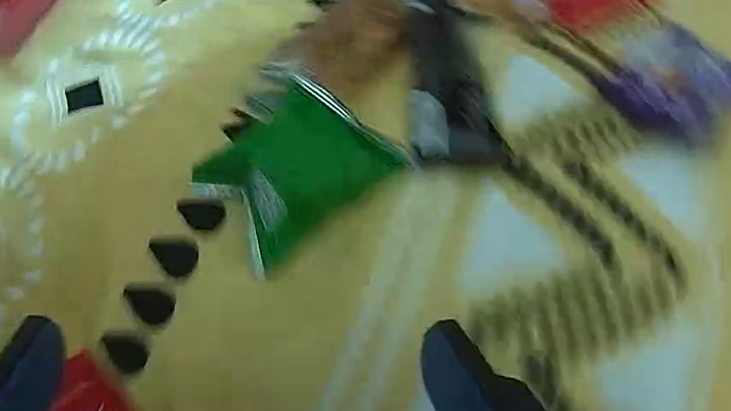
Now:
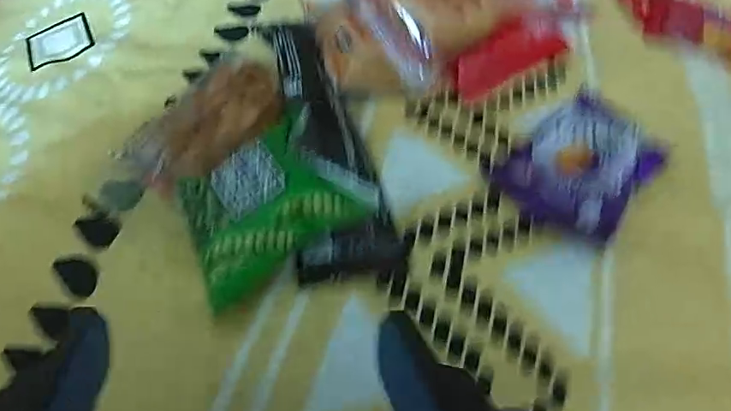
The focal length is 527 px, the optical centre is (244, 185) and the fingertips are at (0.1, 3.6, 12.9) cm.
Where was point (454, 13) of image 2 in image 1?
out of view
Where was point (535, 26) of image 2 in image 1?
out of view
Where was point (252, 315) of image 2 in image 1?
[398, 202]
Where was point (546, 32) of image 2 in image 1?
out of view
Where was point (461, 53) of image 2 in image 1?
out of view
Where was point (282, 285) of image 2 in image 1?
[423, 174]
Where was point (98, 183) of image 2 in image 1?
[240, 95]
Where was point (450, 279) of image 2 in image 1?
[567, 169]
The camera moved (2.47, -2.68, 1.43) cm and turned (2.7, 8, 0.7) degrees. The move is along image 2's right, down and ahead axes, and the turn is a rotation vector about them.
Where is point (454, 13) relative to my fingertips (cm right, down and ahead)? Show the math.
In image 1: out of view, so can't triangulate
Estimated depth ≈ 18.5 cm
Right of the camera ≈ 8.2 cm
Down from the camera ≈ -6.7 cm
From the fingertips = (right, down, depth) - fingertips = (8.2, -6.7, 18.5) - (0.1, 3.6, 12.9) = (8.1, -10.3, 5.6) cm
Between the fingers? no
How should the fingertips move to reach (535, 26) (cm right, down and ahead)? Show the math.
In image 1: out of view, so can't triangulate
Estimated depth ≈ 19.3 cm
Right of the camera ≈ 12.4 cm
Down from the camera ≈ -6.8 cm
From the fingertips = (right, down, depth) - fingertips = (12.4, -6.8, 19.3) - (0.1, 3.6, 12.9) = (12.3, -10.4, 6.4) cm
Between the fingers? no
